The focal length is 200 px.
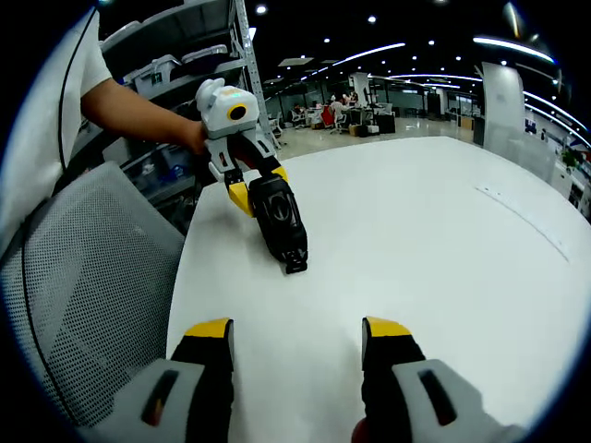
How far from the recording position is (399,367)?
0.054m

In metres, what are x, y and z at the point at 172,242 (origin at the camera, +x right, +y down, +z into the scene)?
(-0.212, 0.024, 0.278)

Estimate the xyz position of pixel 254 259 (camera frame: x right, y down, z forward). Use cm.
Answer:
(-5.4, 3.8, 23.1)

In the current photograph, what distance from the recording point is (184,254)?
0.266 metres

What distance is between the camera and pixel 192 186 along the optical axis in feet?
3.134

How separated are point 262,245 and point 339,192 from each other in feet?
0.566

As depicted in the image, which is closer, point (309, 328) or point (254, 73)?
point (309, 328)

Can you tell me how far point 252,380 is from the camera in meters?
0.114

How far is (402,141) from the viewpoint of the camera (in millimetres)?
619

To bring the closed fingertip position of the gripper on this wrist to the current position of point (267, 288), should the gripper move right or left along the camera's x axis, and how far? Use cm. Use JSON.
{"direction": "left", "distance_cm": 3.6}

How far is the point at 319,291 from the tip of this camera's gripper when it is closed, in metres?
0.057

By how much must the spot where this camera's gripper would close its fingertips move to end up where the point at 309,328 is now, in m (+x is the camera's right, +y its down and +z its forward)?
(0.005, 0.022, 0.024)

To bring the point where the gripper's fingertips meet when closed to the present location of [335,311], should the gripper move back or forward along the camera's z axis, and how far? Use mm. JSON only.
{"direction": "forward", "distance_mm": 32}

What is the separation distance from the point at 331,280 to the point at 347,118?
4.977 metres

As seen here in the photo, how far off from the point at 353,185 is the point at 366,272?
0.708 feet

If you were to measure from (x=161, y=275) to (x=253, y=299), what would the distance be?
15.3 centimetres

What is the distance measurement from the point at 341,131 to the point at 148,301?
5110mm

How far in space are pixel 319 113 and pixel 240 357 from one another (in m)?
5.750

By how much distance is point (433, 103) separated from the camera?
4.157 m

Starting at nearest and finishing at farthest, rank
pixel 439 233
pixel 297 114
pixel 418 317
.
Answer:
pixel 418 317 < pixel 439 233 < pixel 297 114

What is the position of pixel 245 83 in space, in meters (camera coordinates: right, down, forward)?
(-0.393, -1.063, 1.107)

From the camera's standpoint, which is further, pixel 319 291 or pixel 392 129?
pixel 392 129

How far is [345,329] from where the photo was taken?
0.142 meters

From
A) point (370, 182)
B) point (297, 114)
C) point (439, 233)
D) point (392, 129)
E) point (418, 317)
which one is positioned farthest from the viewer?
point (297, 114)

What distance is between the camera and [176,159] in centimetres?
101.4

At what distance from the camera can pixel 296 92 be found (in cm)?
491.1
